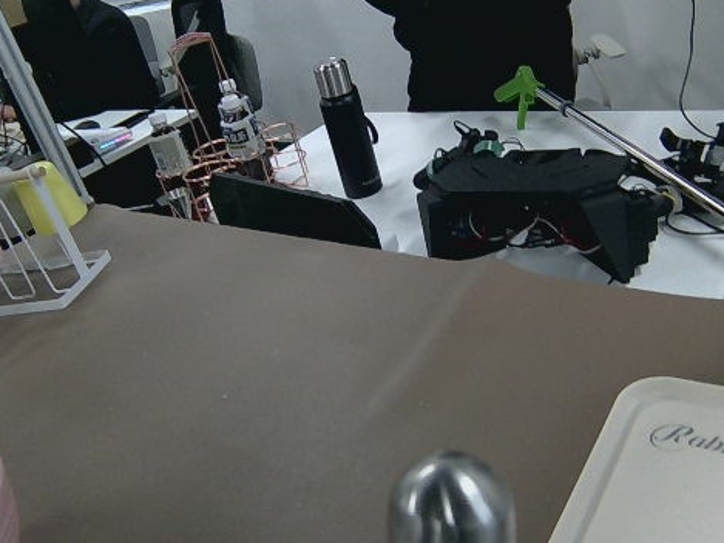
What's nearer the camera in this picture, the spot at <713, 144> or the spot at <257, 131>? Answer: the spot at <713, 144>
What distance is there between the spot at <528, 136> and the spot at <96, 480> in cm? Answer: 96.2 centimeters
How far is the spot at <257, 131> away from the spot at <713, 144> in cm? Answer: 76.6 centimeters
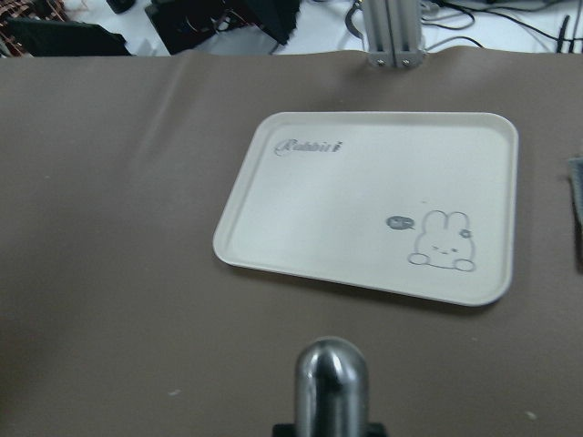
What's nearer the camera in this picture, the spot at <513, 241> or the spot at <10, 381>? Answer: the spot at <513, 241>
What distance is there between the spot at <185, 346> and the spot at <145, 55> in cm? Answer: 76.3 centimeters
How far is the spot at <10, 381> away from the spot at <570, 206> in cm? Answer: 62.9 centimeters
